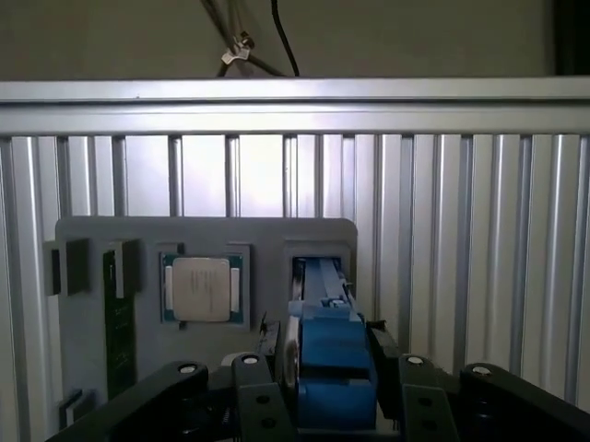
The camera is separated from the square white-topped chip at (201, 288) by 23.3 centimetres.
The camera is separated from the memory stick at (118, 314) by 23.0 centimetres.
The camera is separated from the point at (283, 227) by 24.4 centimetres.
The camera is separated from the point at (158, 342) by 24.9 centimetres.
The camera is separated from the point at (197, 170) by 24.9 centimetres.
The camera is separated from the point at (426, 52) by 101.0 centimetres.
